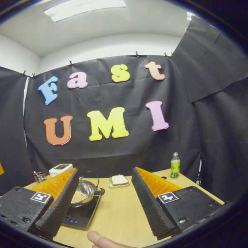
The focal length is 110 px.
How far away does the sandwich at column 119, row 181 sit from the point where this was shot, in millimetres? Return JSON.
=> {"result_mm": 664}
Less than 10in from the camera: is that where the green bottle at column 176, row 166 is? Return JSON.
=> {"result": false}
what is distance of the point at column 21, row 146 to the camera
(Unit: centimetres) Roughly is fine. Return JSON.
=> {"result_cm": 71}
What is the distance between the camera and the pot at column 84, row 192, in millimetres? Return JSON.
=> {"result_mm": 441}
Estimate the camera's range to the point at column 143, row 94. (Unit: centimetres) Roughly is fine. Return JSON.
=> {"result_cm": 108}
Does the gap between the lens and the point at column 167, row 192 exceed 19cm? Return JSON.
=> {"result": false}
